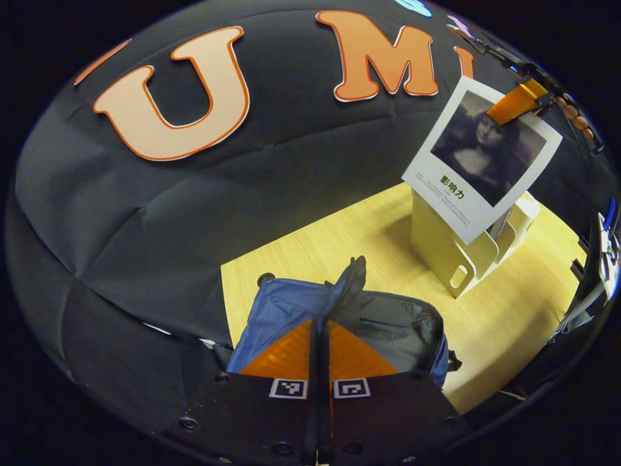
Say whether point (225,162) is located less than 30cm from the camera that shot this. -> No.
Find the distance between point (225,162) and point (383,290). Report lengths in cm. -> 50.4cm.
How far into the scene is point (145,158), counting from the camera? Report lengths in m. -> 0.310m.
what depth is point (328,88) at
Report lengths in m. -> 0.334m.
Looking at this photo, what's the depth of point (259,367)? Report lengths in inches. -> 3.3in.
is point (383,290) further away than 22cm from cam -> Yes.
